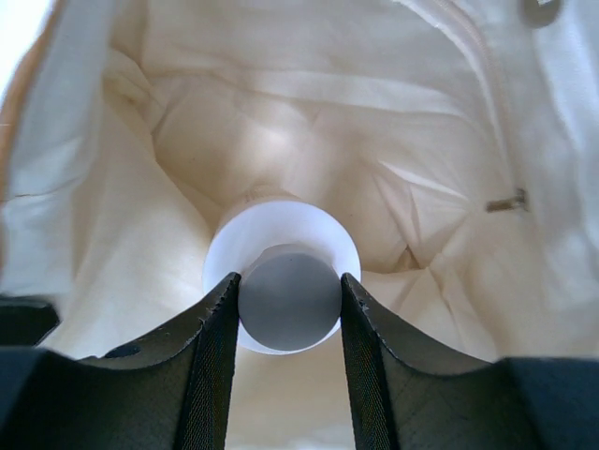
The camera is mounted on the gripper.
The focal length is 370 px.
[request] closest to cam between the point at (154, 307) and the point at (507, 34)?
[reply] the point at (507, 34)
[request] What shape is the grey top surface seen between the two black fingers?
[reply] It is round, like a circle.
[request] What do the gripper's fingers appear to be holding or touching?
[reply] a white object with a round top
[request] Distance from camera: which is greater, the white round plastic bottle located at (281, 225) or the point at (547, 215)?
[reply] the point at (547, 215)
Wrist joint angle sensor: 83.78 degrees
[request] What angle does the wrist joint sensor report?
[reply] The wrist joint sensor reports 83.78 degrees.
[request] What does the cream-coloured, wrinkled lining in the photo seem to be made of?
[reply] It seems to be made of fabric.
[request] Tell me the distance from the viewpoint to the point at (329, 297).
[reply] roughly 0.131 m
